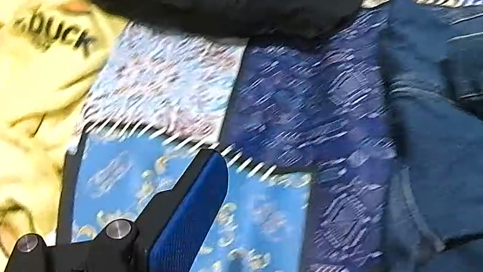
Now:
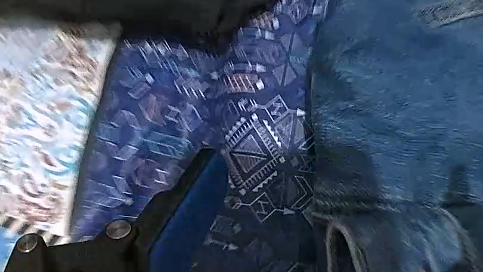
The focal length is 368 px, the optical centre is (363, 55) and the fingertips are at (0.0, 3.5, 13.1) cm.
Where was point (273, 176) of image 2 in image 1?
[365, 96]
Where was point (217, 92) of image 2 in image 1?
[320, 70]
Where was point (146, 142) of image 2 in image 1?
[275, 96]
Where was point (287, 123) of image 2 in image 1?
[369, 73]
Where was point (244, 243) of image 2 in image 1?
[348, 130]
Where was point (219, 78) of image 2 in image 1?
[321, 62]
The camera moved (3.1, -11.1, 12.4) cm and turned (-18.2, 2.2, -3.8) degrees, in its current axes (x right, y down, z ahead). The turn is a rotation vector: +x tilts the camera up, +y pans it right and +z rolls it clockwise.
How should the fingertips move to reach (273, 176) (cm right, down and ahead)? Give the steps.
Same point in image 1: (365, 96)
Lens distortion: small
Corrected for the turn = (365, 96) rotated by (18.2, -2.2, 3.8) degrees = (352, -23)
Shift in y = -23 - 176 = -199 px
Pixels from centre = -23 - 55 = -78 px
Depth = (focal length · move down - pixels from centre · move ahead) / shift = (368 · (-11.1) - (-78) · 12.4) / (-199) = (-4084.8 - (-967.2)) / (-199) = -3117.6 / (-199) = 15.7 cm
Right of the camera ≈ -4.0 cm
Down from the camera ≈ 5.5 cm
From the fingertips = (right, down, depth) - fingertips = (-4.0, 5.5, 15.7) - (0.0, 3.5, 13.1) = (-4.0, 2.0, 2.6) cm
If I closed now, would that point be between the fingertips? no
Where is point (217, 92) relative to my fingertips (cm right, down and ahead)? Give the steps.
Same point in image 1: (320, 70)
Lens distortion: small
Corrected for the turn = (320, 70) rotated by (18.2, -2.2, 3.8) degrees = (307, -53)
Shift in y = -53 - 92 = -145 px
Pixels from centre = -53 - 55 = -108 px
Depth = (focal length · move down - pixels from centre · move ahead) / shift = (368 · (-11.1) - (-108) · 12.4) / (-145) = (-4084.8 - (-1339.2)) / (-145) = -2745.6 / (-145) = 18.9 cm
Right of the camera ≈ -8.0 cm
Down from the camera ≈ 2.1 cm
From the fingertips = (right, down, depth) - fingertips = (-8.0, 2.1, 18.9) - (0.0, 3.5, 13.1) = (-8.0, -1.4, 5.8) cm
If I closed now, would that point be between the fingertips? no
